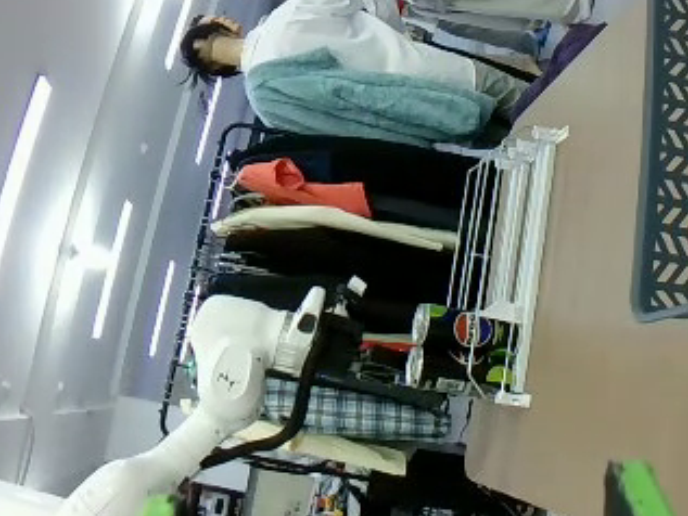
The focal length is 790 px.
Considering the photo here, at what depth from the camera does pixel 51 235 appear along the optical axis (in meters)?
3.226

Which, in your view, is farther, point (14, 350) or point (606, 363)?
point (14, 350)

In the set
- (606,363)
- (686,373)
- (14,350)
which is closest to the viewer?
(686,373)

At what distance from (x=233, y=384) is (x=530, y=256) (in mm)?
471

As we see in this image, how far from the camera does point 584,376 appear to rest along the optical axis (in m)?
0.847

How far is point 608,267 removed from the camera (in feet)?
2.783

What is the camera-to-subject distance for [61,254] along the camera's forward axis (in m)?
3.357

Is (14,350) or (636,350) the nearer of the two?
(636,350)

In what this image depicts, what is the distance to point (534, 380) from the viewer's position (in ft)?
3.358

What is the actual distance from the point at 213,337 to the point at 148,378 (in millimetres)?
4087

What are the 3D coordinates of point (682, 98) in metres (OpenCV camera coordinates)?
(0.222, -0.105, 0.476)

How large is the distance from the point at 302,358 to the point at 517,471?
0.323 metres

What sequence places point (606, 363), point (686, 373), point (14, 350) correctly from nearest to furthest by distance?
point (686, 373), point (606, 363), point (14, 350)

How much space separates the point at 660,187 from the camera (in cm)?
46.4

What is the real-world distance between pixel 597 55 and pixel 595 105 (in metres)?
0.090

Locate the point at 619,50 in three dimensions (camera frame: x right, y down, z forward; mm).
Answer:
(358, -271, 957)

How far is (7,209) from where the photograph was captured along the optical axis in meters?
2.789

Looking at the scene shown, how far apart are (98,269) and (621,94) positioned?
10.722 ft

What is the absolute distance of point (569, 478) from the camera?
2.689ft

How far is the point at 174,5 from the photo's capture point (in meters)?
4.092

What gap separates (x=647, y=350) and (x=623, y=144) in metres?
0.286

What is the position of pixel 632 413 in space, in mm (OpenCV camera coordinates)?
(272, 150, 703)
